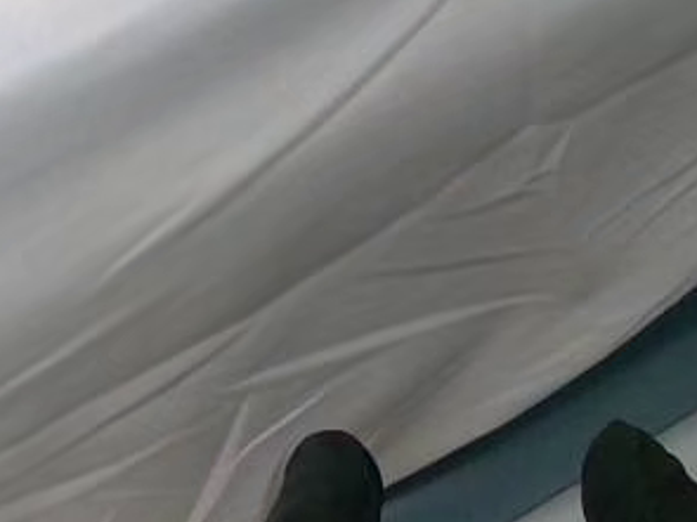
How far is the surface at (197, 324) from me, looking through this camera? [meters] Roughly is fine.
0.19 meters
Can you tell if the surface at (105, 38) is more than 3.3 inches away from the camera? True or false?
True
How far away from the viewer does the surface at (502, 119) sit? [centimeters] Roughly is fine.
18 centimeters
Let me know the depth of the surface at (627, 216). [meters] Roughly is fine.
0.22 meters
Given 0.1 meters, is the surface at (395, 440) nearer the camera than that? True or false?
False
